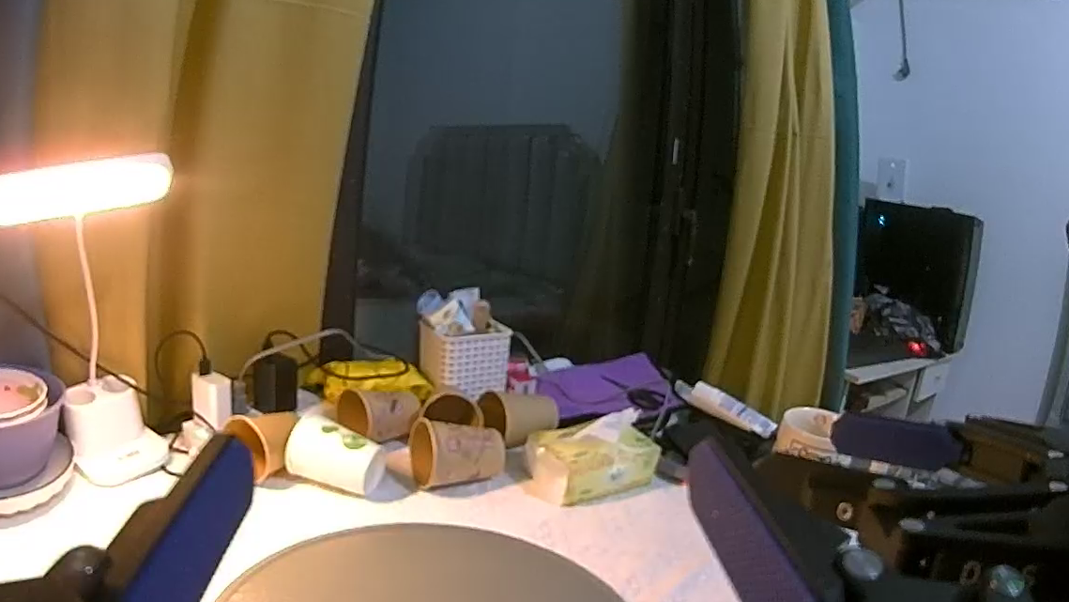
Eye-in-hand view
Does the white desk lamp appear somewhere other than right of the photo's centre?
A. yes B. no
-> A
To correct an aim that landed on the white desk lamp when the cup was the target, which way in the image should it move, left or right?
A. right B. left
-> A
